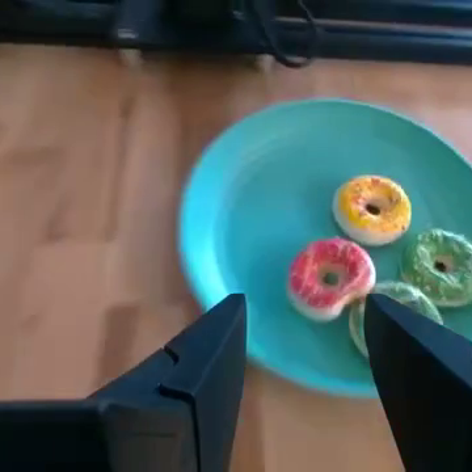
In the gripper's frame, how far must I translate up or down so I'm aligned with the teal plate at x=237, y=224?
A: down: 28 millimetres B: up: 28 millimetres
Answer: A: down: 28 millimetres
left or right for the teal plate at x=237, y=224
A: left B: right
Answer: A: left
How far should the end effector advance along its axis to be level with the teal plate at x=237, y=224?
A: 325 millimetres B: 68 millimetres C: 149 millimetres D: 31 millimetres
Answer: C: 149 millimetres
